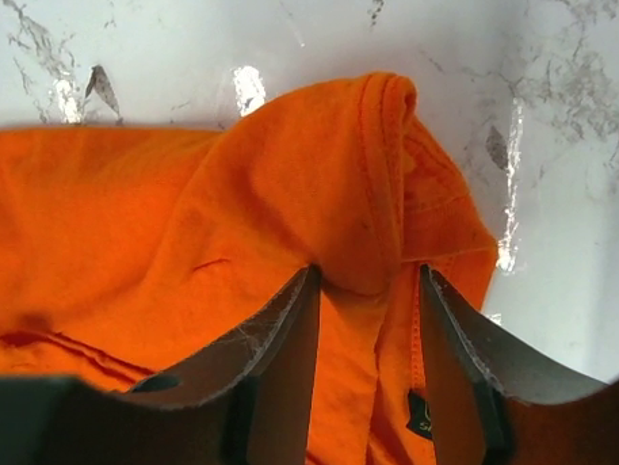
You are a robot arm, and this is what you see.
Q1. Left or right of the gripper: the orange cloth seen at (107, 250)?
[1] left
[2] right
A1. [1]

Q2. Distance from the jaw tips to the orange cloth seen at (107, 250) along the approach axis?
[1] 6.3cm
[2] 2.1cm
[3] 3.6cm
A2. [2]

